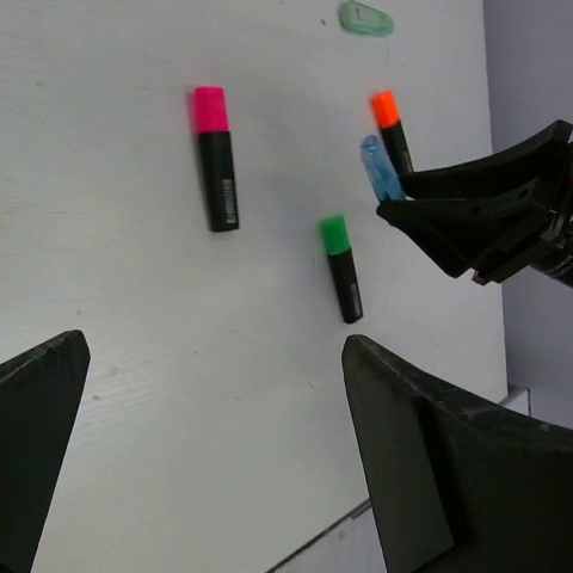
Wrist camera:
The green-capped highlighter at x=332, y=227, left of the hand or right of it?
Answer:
right
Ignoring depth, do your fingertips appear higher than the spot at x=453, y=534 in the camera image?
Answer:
Yep.
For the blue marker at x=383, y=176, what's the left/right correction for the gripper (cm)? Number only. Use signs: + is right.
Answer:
12
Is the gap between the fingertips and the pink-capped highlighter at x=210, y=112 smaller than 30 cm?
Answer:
Yep.
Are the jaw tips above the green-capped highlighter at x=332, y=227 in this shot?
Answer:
Nope.
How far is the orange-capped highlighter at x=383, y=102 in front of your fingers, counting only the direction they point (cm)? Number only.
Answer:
38
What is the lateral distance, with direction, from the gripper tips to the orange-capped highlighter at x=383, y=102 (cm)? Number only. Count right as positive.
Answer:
16
